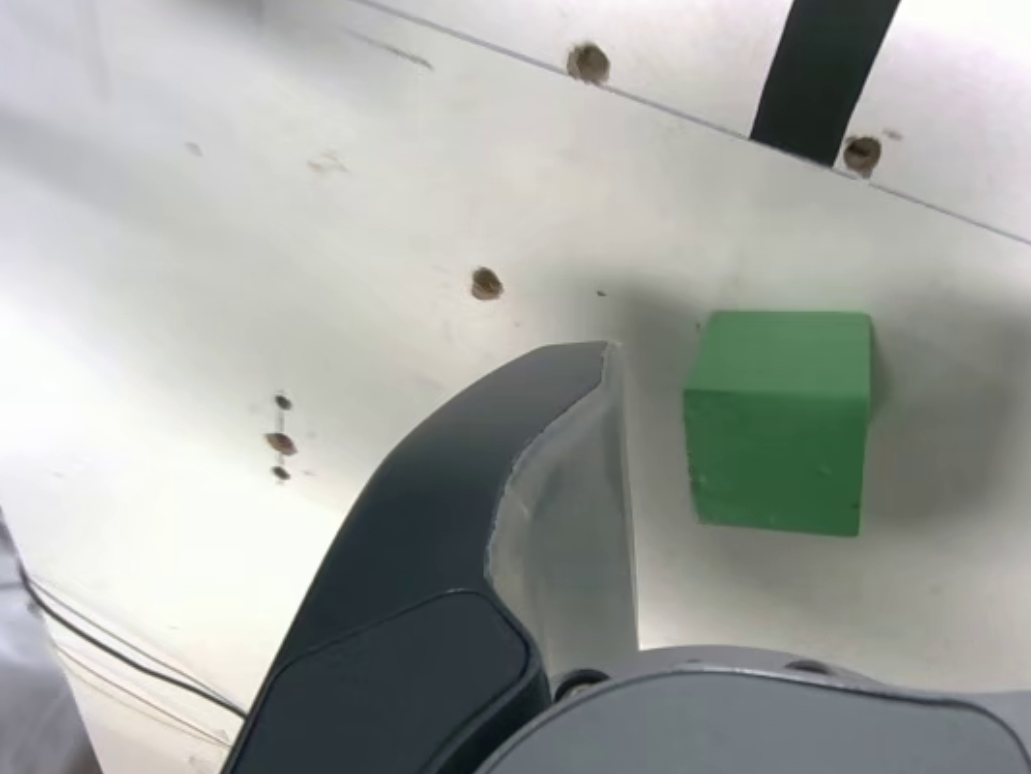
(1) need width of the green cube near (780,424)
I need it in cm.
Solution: 4.0
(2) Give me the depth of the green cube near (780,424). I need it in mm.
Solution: 165
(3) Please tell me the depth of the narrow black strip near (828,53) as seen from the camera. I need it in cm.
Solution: 15.6
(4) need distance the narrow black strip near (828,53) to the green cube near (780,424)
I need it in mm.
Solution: 78
